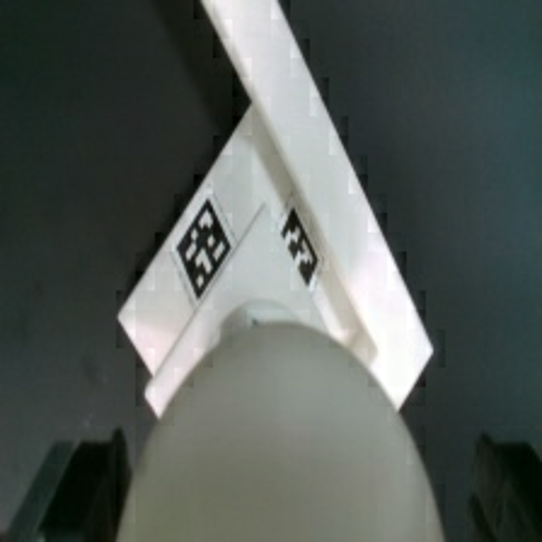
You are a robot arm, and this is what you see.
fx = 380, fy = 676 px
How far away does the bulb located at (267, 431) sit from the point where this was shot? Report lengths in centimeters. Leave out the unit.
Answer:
6.9
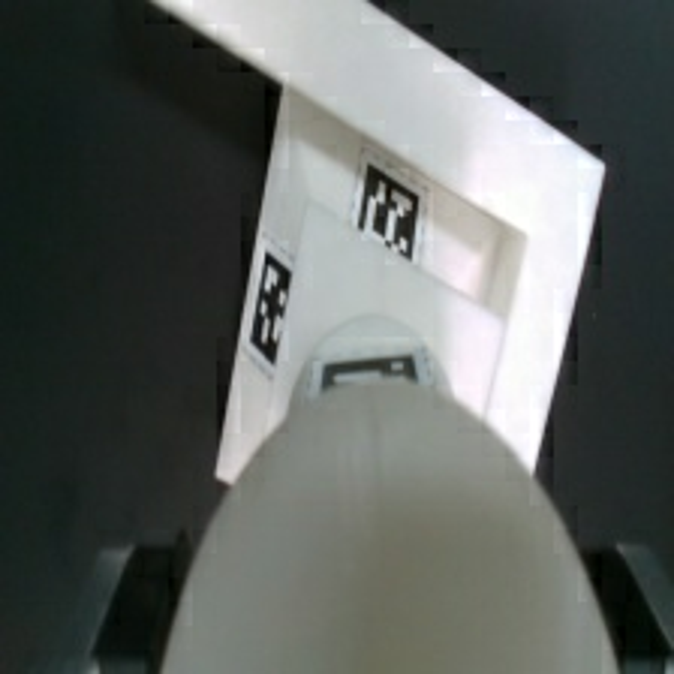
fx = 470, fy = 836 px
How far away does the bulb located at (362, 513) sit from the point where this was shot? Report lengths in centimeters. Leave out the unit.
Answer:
6.3
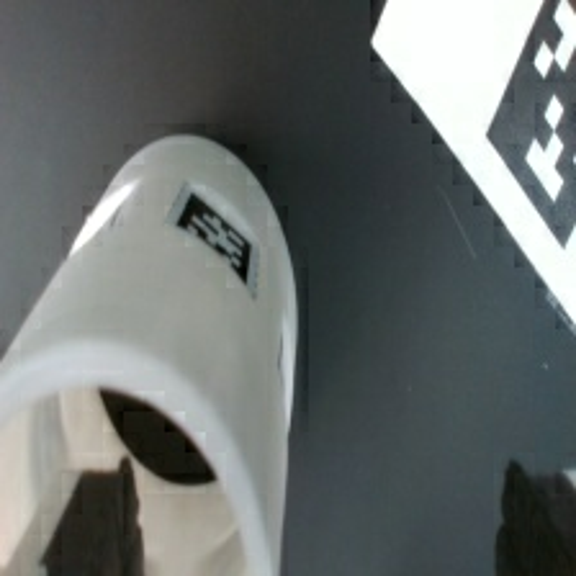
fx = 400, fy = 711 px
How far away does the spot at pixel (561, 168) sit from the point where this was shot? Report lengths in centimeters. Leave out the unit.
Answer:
17.5
